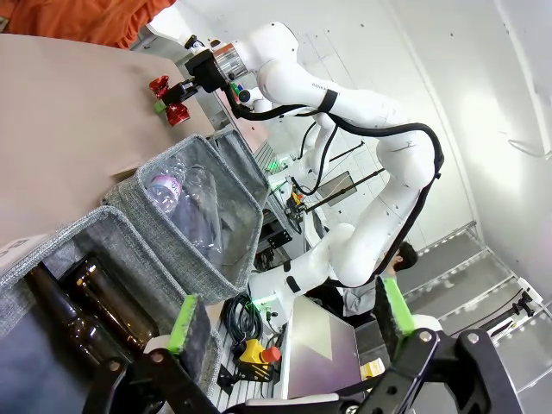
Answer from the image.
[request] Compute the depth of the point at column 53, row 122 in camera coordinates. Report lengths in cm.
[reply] ~34.7cm.
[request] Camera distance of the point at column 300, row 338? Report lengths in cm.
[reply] ~100.4cm.
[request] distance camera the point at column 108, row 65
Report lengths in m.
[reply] ~0.540m.
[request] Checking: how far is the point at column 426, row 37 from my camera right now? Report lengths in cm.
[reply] ~255.2cm.
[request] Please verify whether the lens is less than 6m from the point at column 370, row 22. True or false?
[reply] True.
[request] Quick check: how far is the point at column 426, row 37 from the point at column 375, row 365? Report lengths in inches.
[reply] ~117.8in.
